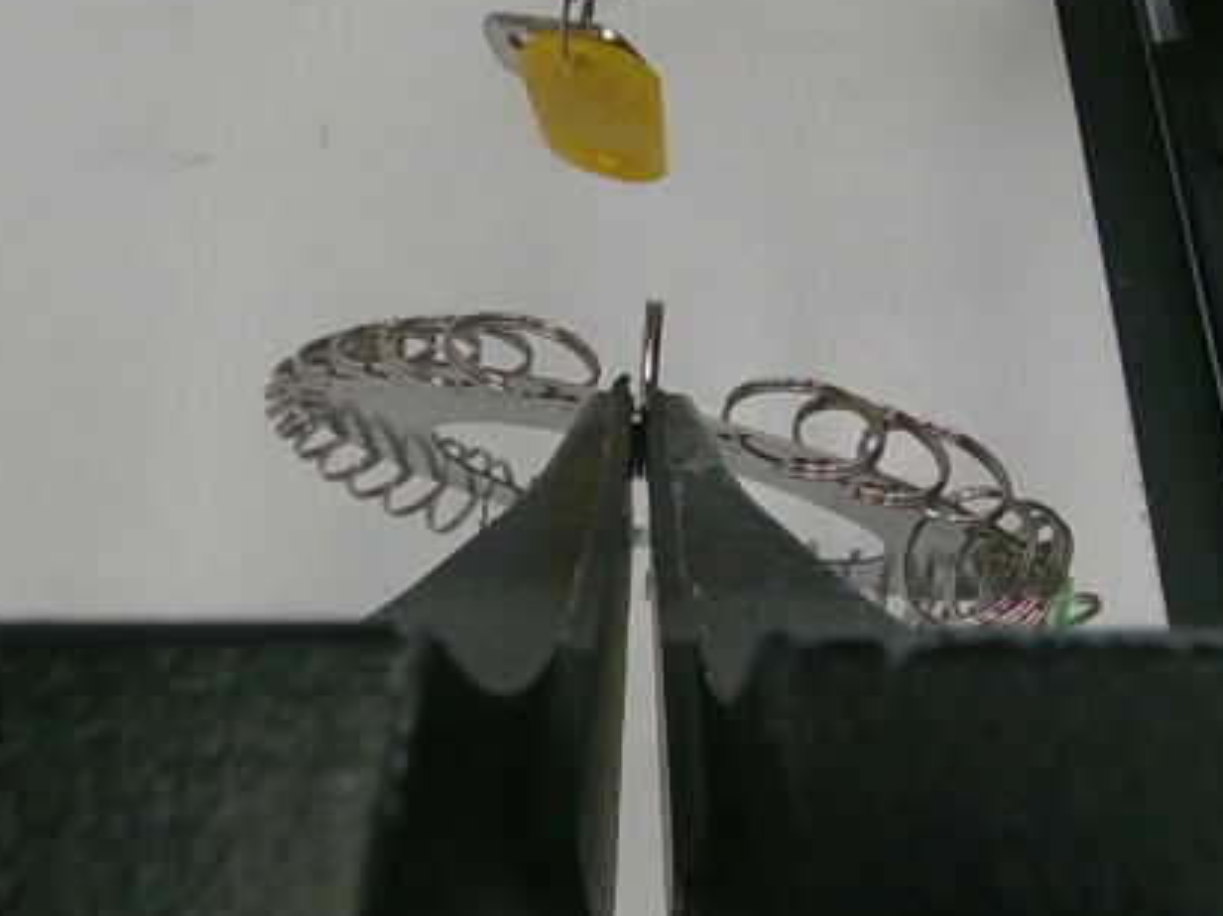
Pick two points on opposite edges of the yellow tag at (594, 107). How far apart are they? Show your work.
Real size ≈ 1.9 cm
Opposite edges: (534, 107), (662, 107)
Size in the image = 662 - 534 = 128 px
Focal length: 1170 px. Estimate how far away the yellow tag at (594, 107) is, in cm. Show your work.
Distance = focal length · real size / size in the image = 1170 · 1.9 / 128 = 17.4 cm
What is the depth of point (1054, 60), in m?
0.506
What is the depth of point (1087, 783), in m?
0.032
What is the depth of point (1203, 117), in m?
0.475
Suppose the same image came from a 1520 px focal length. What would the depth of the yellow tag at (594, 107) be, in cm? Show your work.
Distance = focal length · real size / size in the image = 1520 · 1.9 / 128 = 22.6 cm
